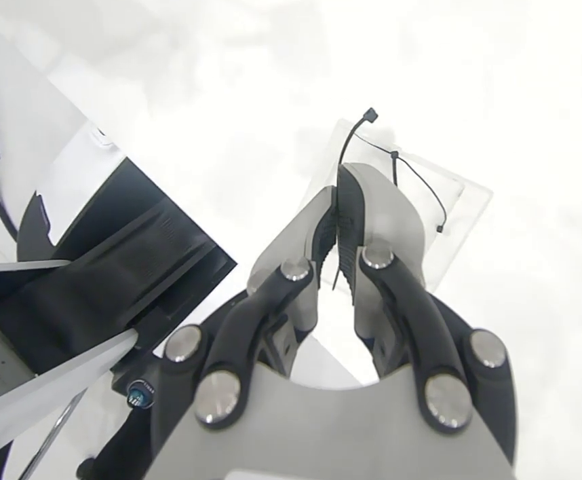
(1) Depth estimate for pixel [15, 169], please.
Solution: 1203 millimeters.
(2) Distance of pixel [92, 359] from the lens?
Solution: 568 millimeters.
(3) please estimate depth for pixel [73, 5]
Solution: 230 millimeters.
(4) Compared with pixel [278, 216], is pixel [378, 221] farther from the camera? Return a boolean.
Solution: False
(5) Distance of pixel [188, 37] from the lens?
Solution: 211 millimeters.
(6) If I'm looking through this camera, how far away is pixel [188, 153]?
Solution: 238 millimeters.
